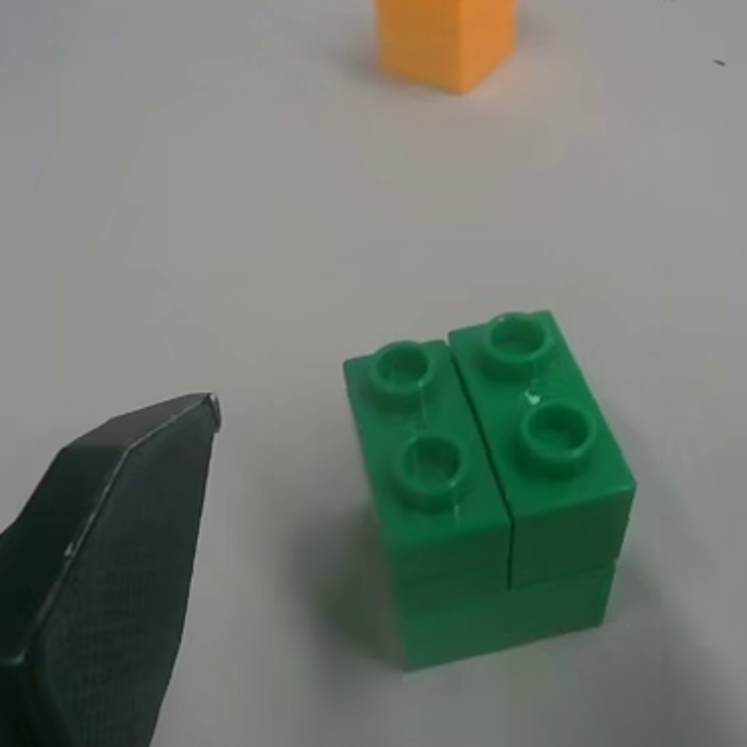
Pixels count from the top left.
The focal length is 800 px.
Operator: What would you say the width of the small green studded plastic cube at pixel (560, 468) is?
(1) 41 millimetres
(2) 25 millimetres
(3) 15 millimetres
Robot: (3)
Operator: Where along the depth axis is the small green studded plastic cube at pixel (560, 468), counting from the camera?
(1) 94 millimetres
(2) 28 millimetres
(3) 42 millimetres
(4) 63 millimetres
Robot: (1)
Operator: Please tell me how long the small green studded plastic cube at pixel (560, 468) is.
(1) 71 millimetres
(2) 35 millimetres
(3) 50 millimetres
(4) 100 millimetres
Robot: (2)
